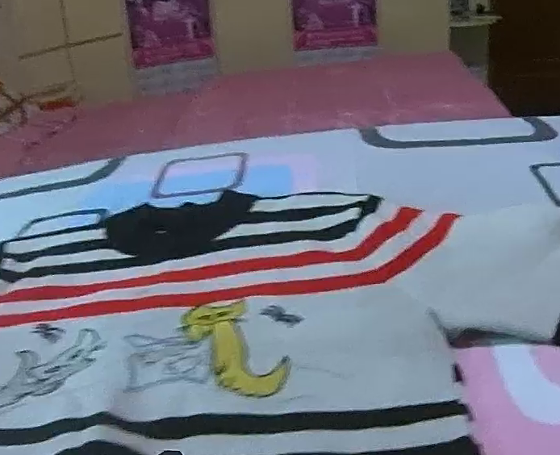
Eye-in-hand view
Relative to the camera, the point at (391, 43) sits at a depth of 267 cm.
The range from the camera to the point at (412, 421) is 29 cm.
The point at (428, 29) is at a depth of 265 cm.
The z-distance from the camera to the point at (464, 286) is 39 cm.
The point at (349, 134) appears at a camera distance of 71 cm.
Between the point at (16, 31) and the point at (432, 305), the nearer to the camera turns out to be the point at (432, 305).
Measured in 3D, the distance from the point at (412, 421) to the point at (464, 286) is 13 cm.
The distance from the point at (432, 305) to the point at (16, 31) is 276 cm.
